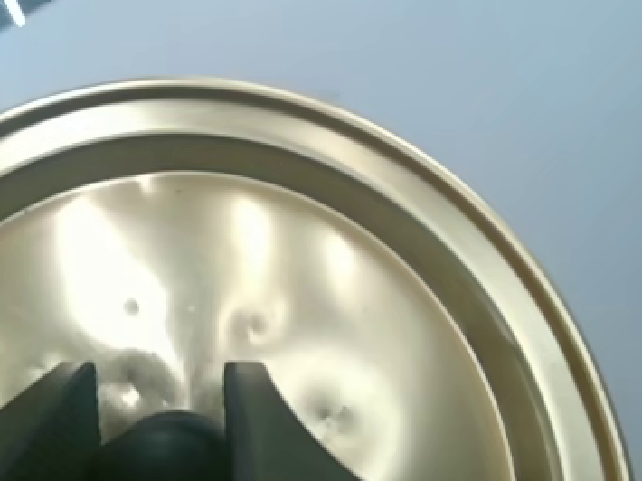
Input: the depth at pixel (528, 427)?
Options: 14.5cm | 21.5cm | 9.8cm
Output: 14.5cm
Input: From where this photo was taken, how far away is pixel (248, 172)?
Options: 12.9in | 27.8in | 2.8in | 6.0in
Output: 6.0in
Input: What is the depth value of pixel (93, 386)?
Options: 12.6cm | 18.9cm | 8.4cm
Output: 12.6cm
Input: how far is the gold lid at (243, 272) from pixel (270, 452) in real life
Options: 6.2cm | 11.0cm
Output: 6.2cm
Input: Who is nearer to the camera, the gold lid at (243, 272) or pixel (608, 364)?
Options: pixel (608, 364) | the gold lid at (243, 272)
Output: the gold lid at (243, 272)
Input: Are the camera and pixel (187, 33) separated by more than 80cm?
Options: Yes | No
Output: No
